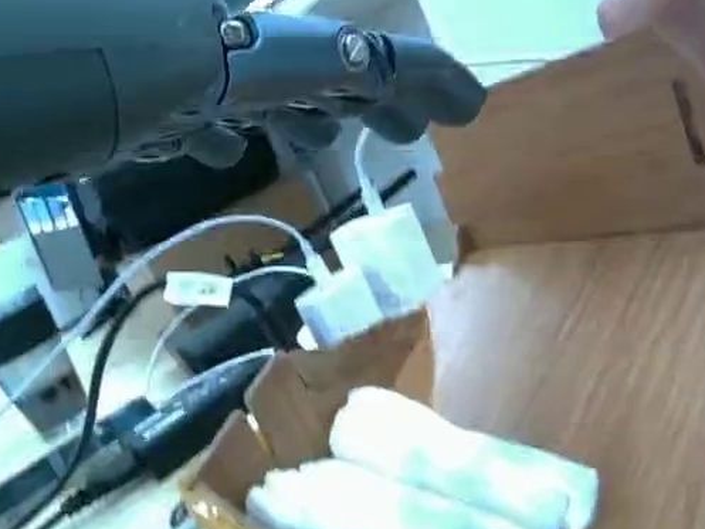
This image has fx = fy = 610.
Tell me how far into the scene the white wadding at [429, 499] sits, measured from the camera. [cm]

From the lens, the white wadding at [429, 499] is about 16.1 cm away.

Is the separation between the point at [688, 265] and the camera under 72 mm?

nope

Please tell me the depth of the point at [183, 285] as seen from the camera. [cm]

The point at [183, 285] sits 30.0 cm from the camera.

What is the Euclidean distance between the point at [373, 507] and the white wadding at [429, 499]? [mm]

In the real scene, the point at [373, 507] and the white wadding at [429, 499] are separated by 15 mm, point to point.

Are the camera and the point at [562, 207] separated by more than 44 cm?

nope

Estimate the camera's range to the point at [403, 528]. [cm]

Along the camera's viewing axis, the point at [403, 528] is 15.3 cm out.

